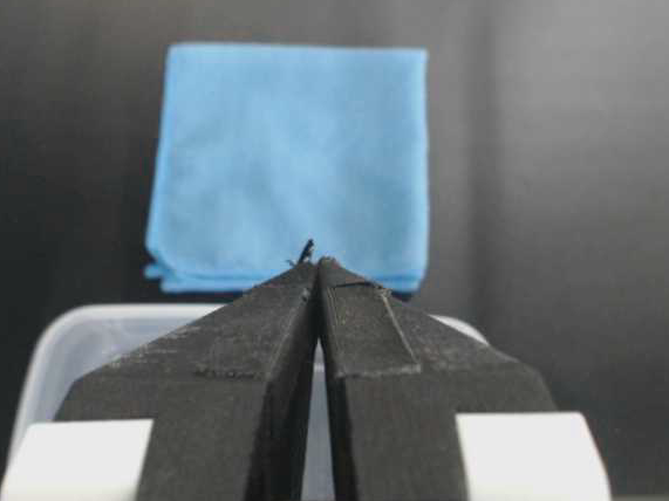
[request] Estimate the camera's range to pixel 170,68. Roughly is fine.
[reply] Roughly 43 centimeters.
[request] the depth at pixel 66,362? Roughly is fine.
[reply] Its depth is about 36 centimeters.
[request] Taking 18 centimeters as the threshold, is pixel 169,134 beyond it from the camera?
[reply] Yes.
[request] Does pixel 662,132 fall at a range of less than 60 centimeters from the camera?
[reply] Yes.
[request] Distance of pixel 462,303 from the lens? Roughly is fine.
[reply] About 40 centimeters from the camera.
